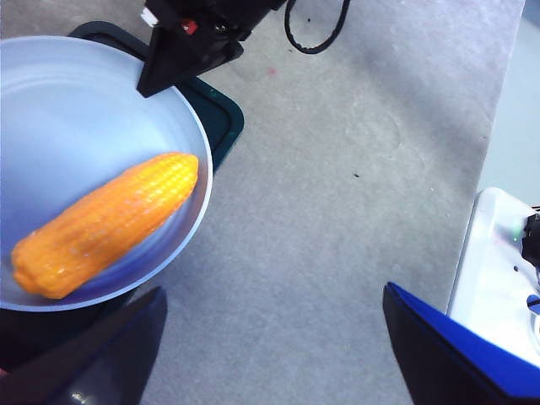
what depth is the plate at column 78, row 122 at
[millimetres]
302 millimetres
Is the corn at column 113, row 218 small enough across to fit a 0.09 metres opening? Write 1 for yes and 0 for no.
1
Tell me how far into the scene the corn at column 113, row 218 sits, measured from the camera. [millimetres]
245 millimetres
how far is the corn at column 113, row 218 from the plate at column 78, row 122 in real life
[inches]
4.2 inches
